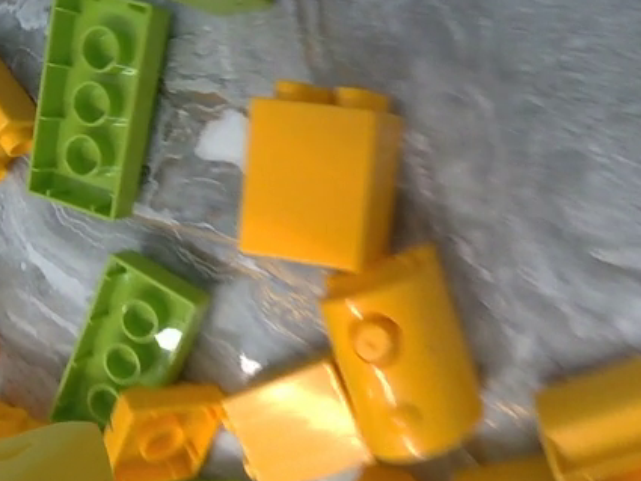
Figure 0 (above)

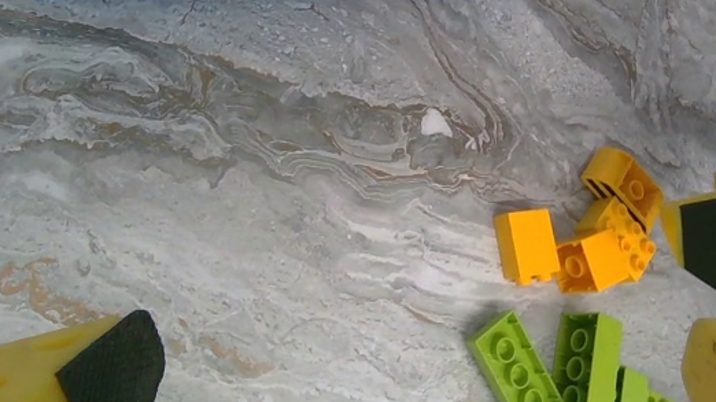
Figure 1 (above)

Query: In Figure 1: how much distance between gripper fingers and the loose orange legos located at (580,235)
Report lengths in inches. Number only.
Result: 11.0
